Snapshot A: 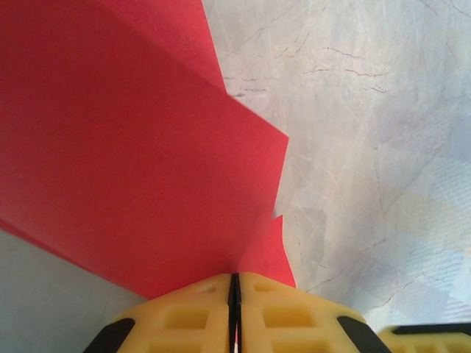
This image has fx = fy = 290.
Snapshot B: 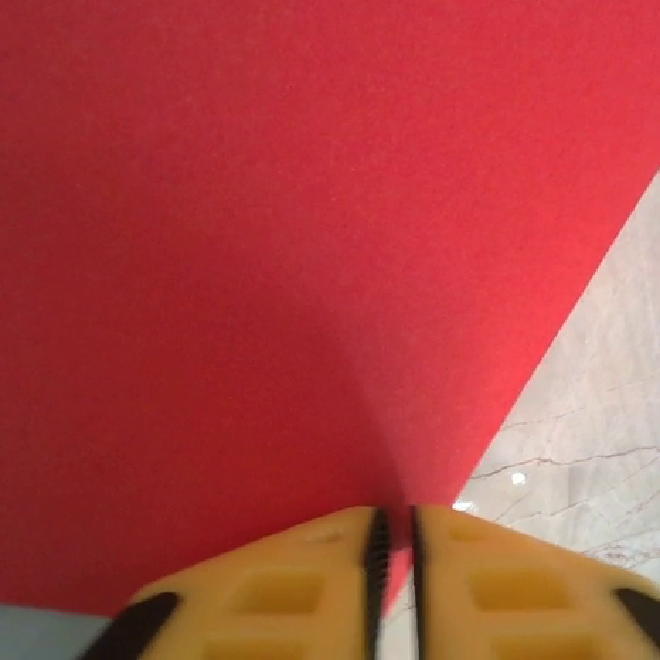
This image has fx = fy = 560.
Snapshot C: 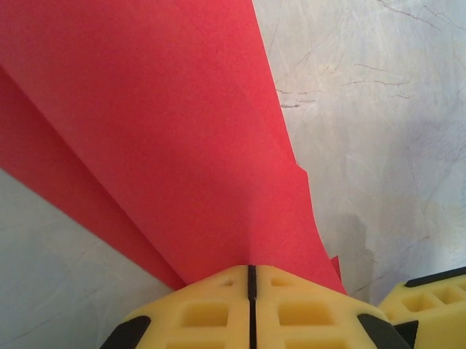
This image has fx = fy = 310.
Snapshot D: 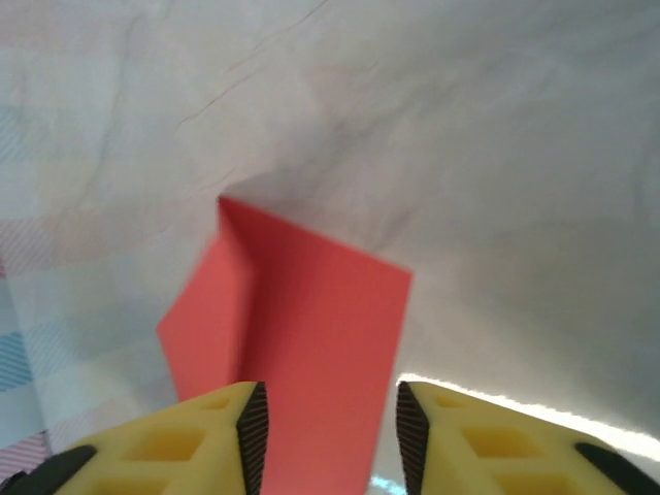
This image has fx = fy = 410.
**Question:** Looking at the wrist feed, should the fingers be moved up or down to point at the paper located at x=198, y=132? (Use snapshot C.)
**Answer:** up

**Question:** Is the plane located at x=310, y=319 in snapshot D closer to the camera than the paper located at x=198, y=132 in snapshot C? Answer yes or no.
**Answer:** no

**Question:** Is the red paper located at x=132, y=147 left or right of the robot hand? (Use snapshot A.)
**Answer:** left

